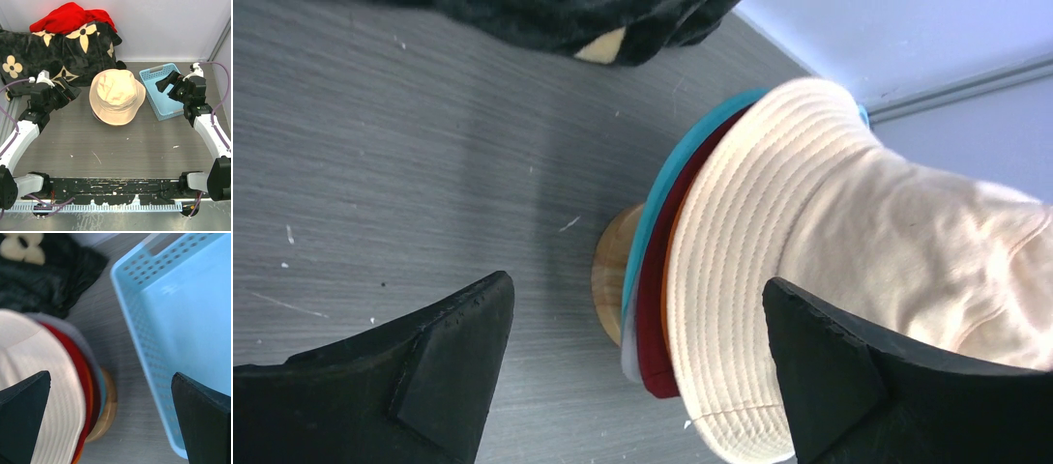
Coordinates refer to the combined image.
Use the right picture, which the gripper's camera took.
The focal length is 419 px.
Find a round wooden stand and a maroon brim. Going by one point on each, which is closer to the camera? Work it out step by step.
Round wooden stand: pixel (608, 280), depth ≈ 35.8 cm
Maroon brim: pixel (655, 329), depth ≈ 25.3 cm
Compare the depths: 25.3 < 35.8
Answer: maroon brim
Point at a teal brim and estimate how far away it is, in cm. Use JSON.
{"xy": [689, 144], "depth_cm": 24.6}
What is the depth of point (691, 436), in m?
0.434
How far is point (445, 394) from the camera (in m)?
0.098
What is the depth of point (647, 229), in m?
0.246
